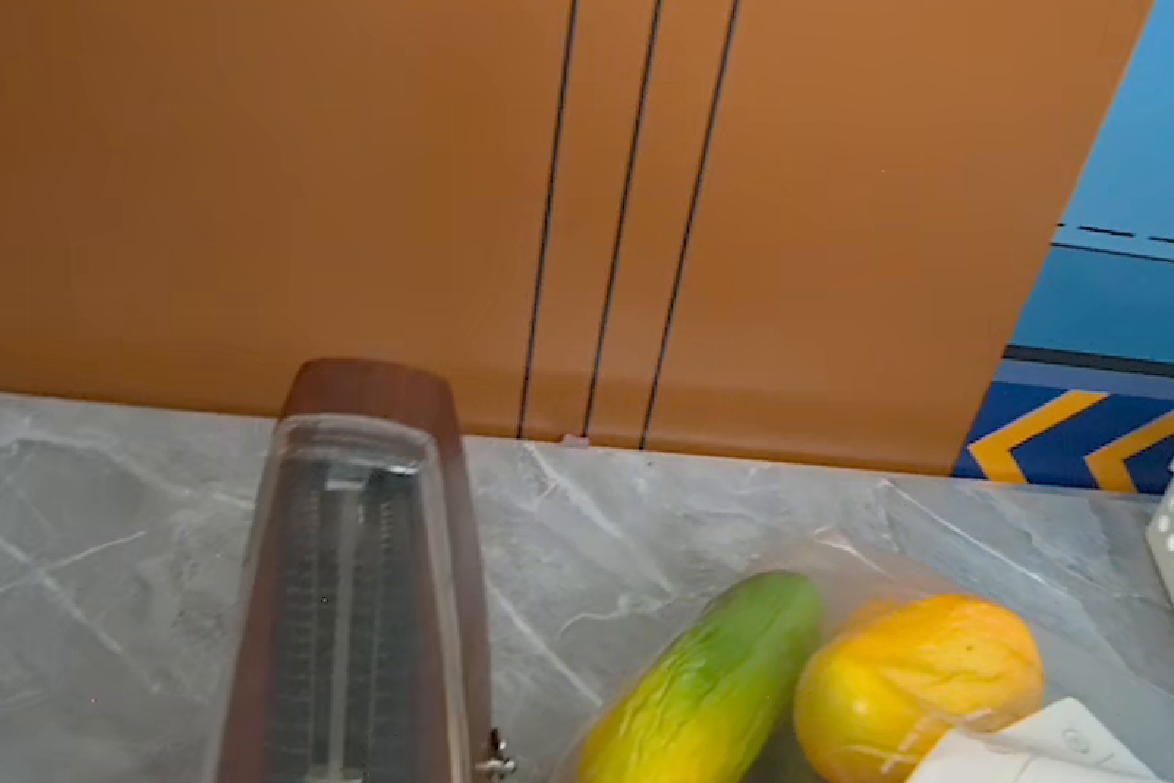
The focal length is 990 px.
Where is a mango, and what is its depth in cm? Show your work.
Position in the image: (669, 750)
Edges: (654, 662), (755, 759)
Size in pixels = sqrt((755 - 654)^2 + (759 - 662)^2) = 140 px
Actual size ≈ 4.8 cm
Depth = focal length * actual size / size in pixels = 990 * 4.8 / 140 = 33.9 cm
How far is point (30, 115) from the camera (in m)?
0.437
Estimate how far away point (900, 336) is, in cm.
57.3
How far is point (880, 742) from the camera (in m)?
0.326
